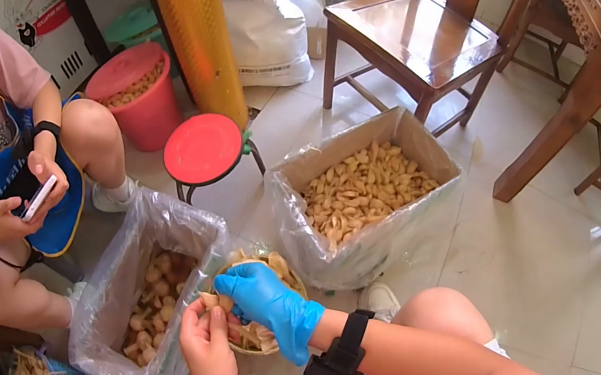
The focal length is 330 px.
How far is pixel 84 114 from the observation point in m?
0.543

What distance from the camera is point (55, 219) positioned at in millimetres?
605

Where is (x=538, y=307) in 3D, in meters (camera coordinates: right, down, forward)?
(0.695, 0.354, 0.725)

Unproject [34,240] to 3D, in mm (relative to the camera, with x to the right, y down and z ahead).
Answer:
(-650, 122, 587)

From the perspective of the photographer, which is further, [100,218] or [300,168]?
[100,218]

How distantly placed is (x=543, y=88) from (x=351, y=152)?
39.36 inches

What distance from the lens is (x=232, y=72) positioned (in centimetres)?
91.7

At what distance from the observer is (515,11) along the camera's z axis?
25.07 inches

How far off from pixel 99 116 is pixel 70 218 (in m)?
0.259

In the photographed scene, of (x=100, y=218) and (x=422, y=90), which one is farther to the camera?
(x=100, y=218)

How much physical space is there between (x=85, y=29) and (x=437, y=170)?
1.491m

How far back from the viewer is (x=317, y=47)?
1234mm

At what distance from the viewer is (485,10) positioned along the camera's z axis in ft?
4.220

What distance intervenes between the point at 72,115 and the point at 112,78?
47.4cm

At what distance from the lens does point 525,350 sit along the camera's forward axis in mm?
681

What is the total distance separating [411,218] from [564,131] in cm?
47.5

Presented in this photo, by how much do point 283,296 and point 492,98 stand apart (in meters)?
1.202

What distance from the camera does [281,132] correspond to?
1148 mm

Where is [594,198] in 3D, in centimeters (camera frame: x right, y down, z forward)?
(116.1, 3.6, 90.0)

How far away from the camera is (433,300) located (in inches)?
14.88
